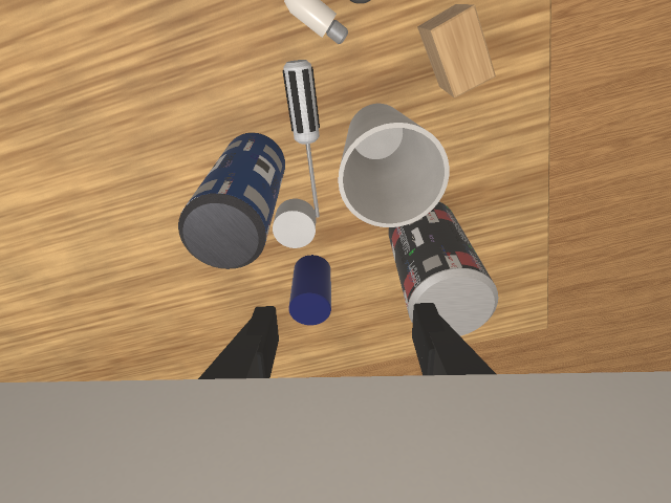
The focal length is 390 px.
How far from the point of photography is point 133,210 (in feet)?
1.224

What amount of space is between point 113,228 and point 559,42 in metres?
1.217

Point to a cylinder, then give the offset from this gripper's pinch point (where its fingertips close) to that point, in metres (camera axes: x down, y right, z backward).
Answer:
[295, 223], offset (-0.048, -0.040, -0.231)

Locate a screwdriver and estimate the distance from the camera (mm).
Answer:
(303, 109), 304 mm

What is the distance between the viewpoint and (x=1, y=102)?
0.319 m

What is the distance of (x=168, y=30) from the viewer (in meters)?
0.294

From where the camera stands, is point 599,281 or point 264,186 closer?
point 264,186

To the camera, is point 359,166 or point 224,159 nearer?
point 224,159

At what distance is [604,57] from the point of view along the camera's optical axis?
1097mm

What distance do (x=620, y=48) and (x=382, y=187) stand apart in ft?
3.939

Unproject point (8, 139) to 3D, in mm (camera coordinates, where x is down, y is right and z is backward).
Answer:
(-96, -281, -336)

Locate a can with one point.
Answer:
(234, 203)

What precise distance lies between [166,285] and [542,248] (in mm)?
399

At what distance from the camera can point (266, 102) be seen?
0.322m

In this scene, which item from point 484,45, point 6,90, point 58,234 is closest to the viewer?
point 484,45

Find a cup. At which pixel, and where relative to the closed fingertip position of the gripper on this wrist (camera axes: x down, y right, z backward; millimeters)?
(391, 168), offset (-92, 44, -203)

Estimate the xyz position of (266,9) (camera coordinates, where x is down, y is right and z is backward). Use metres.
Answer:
(-0.178, -0.051, -0.287)

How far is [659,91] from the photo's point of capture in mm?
1148

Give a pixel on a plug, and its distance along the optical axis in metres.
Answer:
(318, 18), 0.274 metres

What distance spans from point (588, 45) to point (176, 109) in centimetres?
121.3

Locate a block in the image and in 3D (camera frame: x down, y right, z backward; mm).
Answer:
(457, 49), at (-134, 81, -260)

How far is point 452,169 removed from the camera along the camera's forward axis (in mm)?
355

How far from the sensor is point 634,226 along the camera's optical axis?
4.574 feet
